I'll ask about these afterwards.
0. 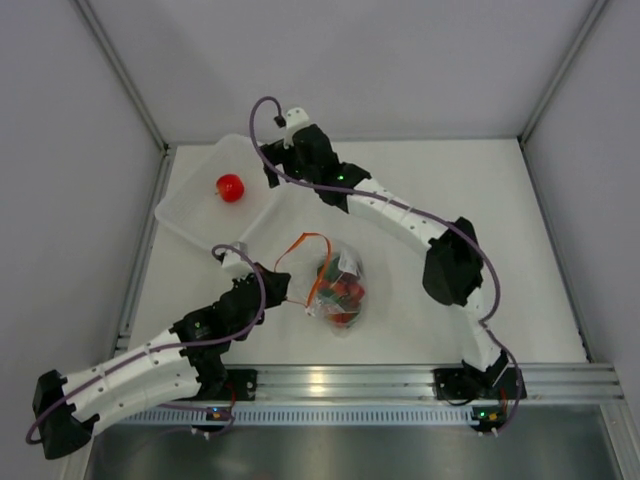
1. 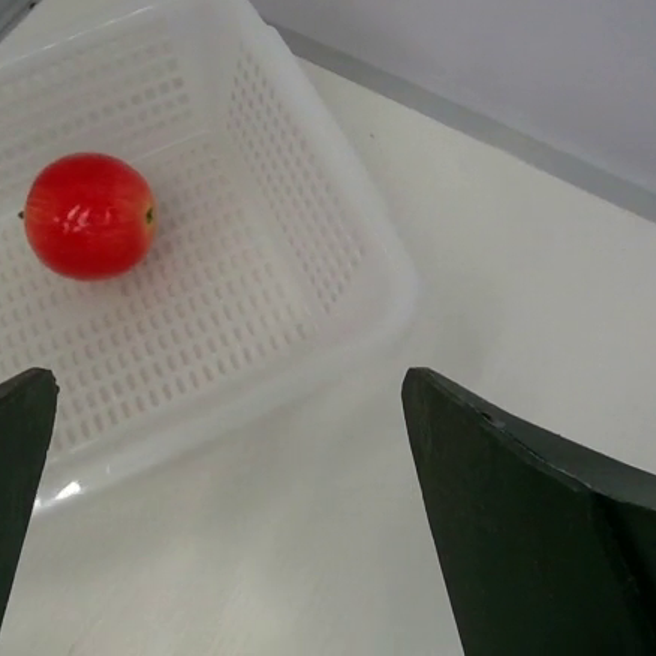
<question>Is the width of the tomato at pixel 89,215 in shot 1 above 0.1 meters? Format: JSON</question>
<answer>{"result": false}</answer>
